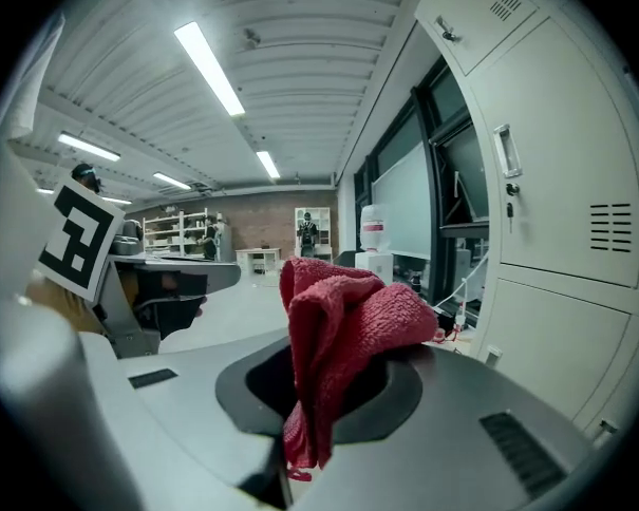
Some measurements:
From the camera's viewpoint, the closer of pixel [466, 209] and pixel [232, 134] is pixel [466, 209].
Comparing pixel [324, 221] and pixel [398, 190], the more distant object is pixel [324, 221].
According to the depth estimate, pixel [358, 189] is 3.51 m from the camera.
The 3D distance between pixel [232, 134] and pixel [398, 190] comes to 2.78 m.
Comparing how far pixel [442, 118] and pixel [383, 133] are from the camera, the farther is pixel [383, 133].
